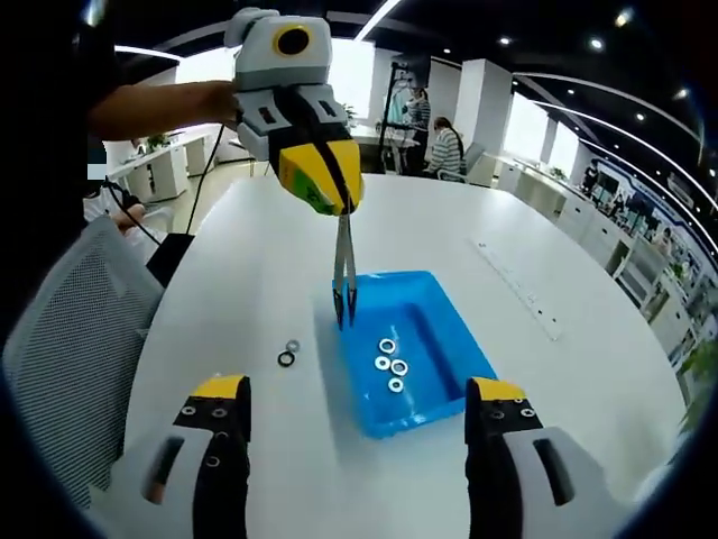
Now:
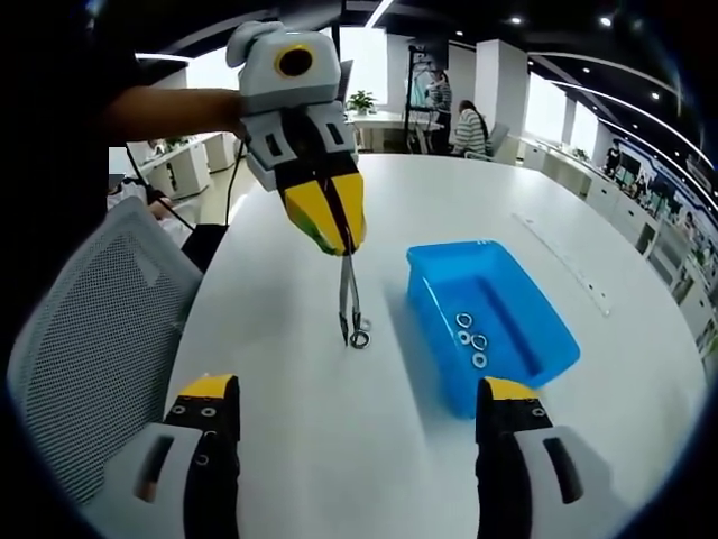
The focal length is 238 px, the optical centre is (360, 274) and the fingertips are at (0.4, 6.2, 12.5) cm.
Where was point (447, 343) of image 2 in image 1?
[363, 368]
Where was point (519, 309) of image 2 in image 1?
[445, 337]
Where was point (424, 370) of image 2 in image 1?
[341, 389]
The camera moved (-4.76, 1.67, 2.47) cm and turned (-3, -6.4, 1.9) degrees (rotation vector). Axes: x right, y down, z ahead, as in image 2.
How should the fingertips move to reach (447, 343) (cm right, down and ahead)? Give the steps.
Match in image 1: (363, 368)
Lens distortion: too large to triangulate
Depth by eye ≈ 16.8 cm
Right of the camera ≈ 6.7 cm
Down from the camera ≈ 5.2 cm
Offset = (right, down, depth) - fingertips = (6.7, 5.2, 16.8) - (0.4, 6.2, 12.5) = (6.3, -1.0, 4.3) cm
Is that point where the fingertips would close? no
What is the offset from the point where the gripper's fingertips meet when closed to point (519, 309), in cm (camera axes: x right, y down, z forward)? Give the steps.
Match in image 1: (445, 337)
Lens distortion: too large to triangulate
Depth by eye ≈ 21.2 cm
Right of the camera ≈ 17.2 cm
Down from the camera ≈ 3.7 cm
Offset = (right, down, depth) - fingertips = (17.2, 3.7, 21.2) - (0.4, 6.2, 12.5) = (16.8, -2.5, 8.7) cm
Is that point where the fingertips would close? no
